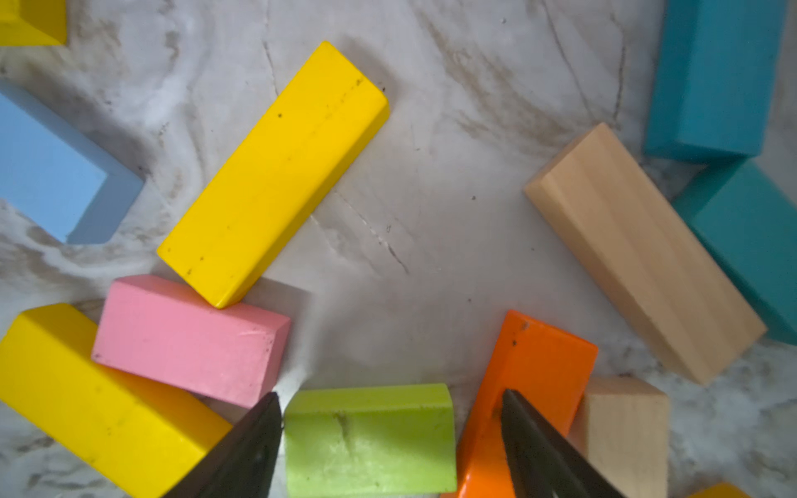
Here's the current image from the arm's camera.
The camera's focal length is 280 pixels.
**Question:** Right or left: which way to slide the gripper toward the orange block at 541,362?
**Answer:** Right

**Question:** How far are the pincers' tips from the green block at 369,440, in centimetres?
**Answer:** Around 1.6 centimetres

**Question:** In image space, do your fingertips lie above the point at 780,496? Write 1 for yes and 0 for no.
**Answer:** 1

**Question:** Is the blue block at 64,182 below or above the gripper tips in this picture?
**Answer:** Above

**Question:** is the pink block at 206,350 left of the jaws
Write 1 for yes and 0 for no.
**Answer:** 1

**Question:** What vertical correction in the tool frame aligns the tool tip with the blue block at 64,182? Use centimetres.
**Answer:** Up by 6.4 centimetres

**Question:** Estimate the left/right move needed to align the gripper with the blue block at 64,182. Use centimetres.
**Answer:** Left by 11.2 centimetres

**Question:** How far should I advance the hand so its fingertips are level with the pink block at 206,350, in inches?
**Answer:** Around 0.3 inches

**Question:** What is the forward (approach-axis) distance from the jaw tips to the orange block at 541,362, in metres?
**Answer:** Around 0.008 metres

